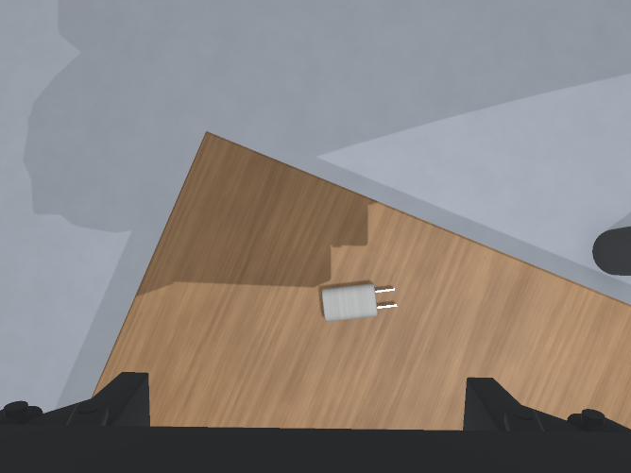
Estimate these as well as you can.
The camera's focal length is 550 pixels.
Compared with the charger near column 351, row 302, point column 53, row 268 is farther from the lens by 74.5 cm.
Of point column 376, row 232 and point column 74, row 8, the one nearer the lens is point column 376, row 232.
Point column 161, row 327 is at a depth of 47.2 cm.
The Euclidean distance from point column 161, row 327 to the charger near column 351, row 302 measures 16.5 cm.
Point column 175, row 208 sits 47.7 cm from the camera.
